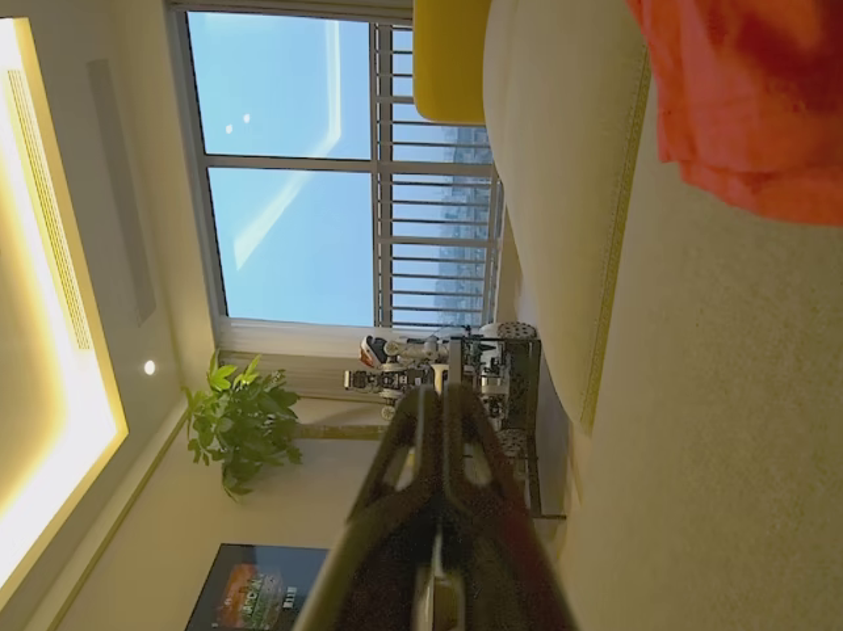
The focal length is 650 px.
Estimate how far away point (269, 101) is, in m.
3.873
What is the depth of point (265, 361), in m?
4.557
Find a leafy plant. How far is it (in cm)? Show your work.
Pixel: (240, 420)
Edge pixels: (244, 366), (244, 493)
Apparent size = 493 - 366 = 127 px
True size: about 75.0 cm
Depth = focal length * true size / apparent size = 650 * 75.0 / 127 = 383.9 cm
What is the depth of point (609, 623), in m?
0.400
